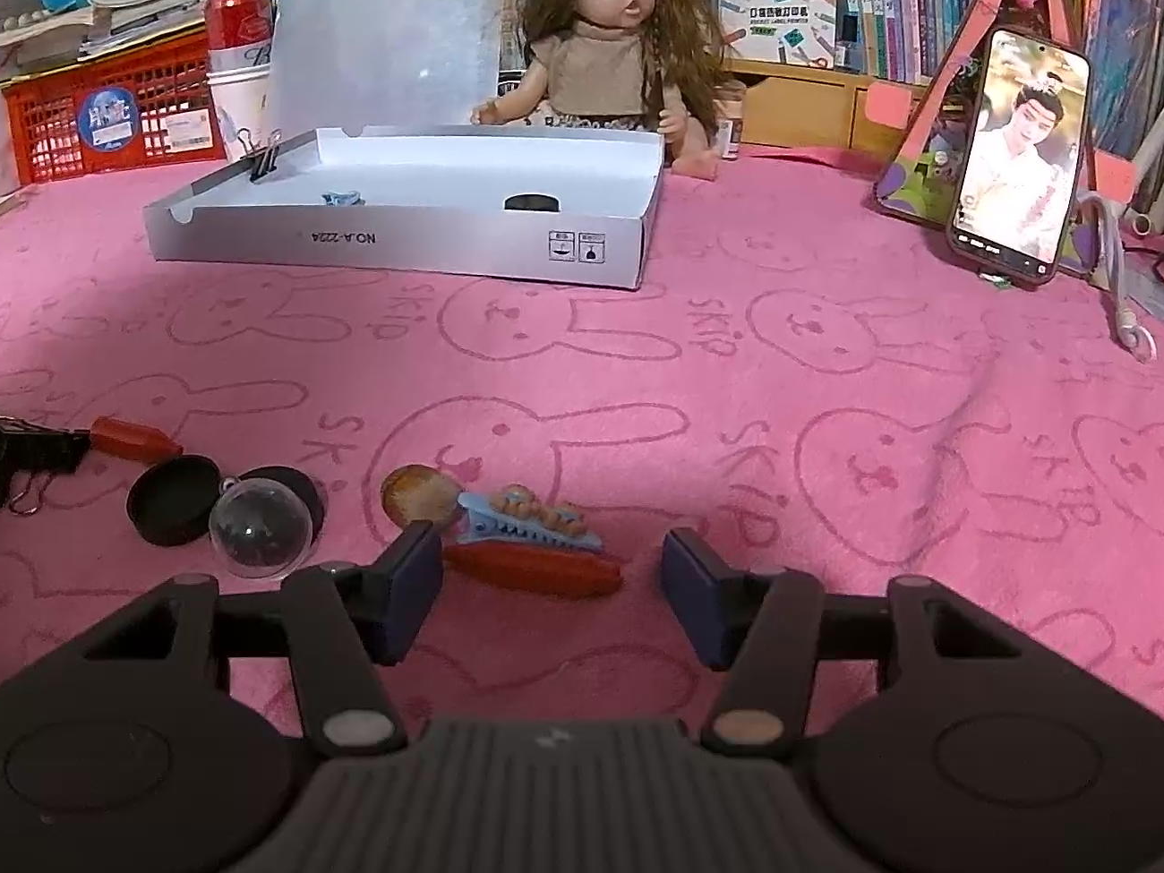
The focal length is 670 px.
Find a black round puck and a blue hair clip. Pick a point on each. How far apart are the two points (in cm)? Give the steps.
Black round puck: at (172, 499), depth: about 17.8 cm
Blue hair clip: at (485, 523), depth: about 17.1 cm
Difference across the image: about 9.9 cm
Depth difference = 17.8 - 17.1 = 0.7 cm
Total distance = sqrt(difference across the image^2 + depth difference^2) = sqrt(9.9^2 + 0.7^2) = 9.9 cm
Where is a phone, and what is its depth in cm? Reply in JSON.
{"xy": [1008, 219], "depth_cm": 33.9}
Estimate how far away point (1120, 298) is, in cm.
31.2
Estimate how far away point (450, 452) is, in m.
0.213
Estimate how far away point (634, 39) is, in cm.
50.8
